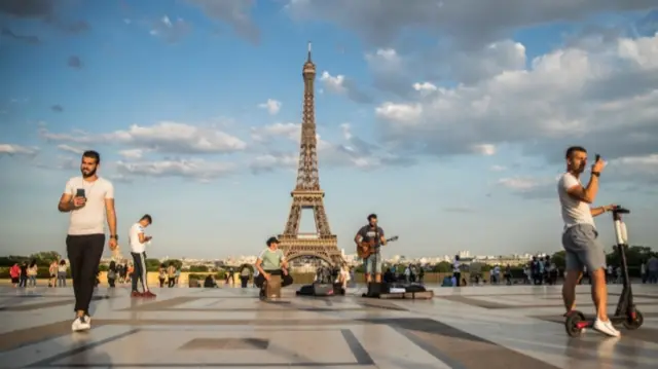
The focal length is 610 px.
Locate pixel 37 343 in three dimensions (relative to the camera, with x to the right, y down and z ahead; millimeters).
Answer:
(-2677, 1464, 5559)

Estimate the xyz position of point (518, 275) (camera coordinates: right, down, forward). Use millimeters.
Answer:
(14850, 7163, 47375)

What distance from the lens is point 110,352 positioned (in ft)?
16.6

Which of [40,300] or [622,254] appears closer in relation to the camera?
[622,254]

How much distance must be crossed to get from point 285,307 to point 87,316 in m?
4.20

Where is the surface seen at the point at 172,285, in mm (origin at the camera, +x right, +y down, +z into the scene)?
(-7250, 4659, 27984)

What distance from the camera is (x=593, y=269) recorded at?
20.2 ft

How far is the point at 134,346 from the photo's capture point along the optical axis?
17.5 feet

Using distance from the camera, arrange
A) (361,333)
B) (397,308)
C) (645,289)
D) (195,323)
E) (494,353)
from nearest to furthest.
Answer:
(494,353), (361,333), (195,323), (397,308), (645,289)

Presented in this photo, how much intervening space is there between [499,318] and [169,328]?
4.37 m

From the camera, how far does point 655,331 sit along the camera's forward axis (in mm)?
6539

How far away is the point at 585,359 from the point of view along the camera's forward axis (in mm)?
4688

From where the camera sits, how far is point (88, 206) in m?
7.14

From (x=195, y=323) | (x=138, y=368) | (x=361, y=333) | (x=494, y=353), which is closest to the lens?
(x=138, y=368)

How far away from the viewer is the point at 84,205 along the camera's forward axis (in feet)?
23.2

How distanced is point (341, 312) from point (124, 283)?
28375 mm

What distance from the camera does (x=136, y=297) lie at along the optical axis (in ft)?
45.1

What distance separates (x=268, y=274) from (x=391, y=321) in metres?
6.23

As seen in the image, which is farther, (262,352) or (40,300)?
(40,300)

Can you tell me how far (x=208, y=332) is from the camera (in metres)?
6.52

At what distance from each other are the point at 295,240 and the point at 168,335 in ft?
235

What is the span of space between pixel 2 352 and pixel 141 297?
8.95m

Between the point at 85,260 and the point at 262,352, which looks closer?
the point at 262,352
